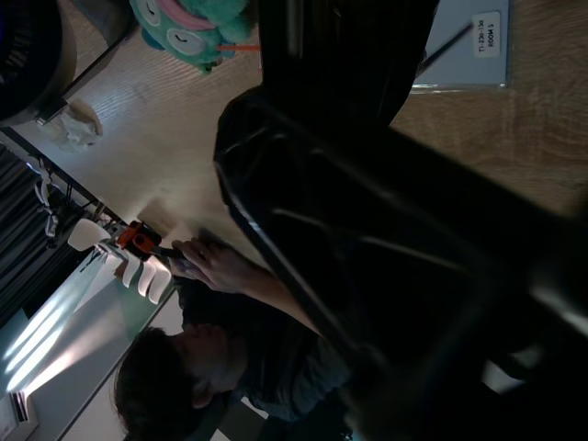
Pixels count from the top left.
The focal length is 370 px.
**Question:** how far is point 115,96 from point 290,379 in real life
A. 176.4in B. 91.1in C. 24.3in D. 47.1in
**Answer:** C.

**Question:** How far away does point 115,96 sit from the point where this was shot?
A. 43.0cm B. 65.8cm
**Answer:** A.

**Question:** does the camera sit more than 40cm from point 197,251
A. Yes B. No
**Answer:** A.

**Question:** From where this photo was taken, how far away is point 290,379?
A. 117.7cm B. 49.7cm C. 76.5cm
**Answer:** C.

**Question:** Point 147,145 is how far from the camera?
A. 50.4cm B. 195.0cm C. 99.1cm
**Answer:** A.

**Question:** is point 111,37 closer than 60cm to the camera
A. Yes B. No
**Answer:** A.

